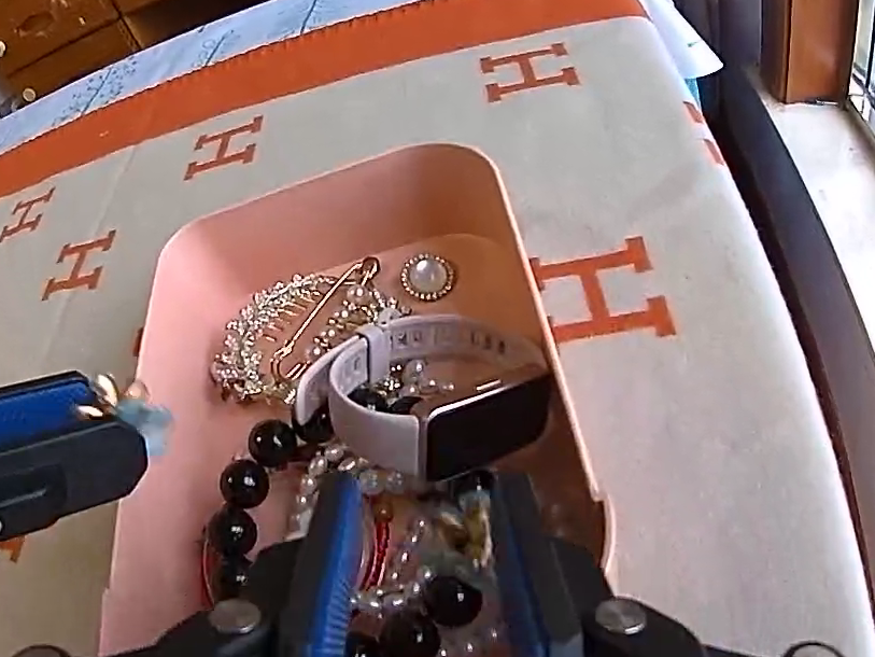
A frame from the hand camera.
Input: Tell which is farther away: the pink tray or the watch. Tell me briefly.
Output: The pink tray.
Input: Does the watch fit in 100 mm of space side to side?
Output: Yes
